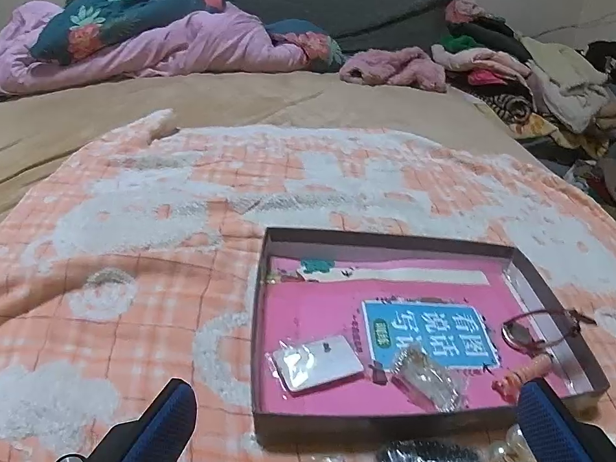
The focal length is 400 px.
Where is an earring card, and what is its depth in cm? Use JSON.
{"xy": [319, 365], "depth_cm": 30.8}
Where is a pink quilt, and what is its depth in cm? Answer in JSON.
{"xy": [128, 51], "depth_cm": 108.4}
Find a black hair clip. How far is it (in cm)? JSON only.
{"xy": [430, 461], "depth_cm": 24.1}
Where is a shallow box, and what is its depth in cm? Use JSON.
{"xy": [388, 245], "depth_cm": 44.2}
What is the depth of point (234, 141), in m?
0.695
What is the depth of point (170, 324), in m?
0.325
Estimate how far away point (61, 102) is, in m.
0.907
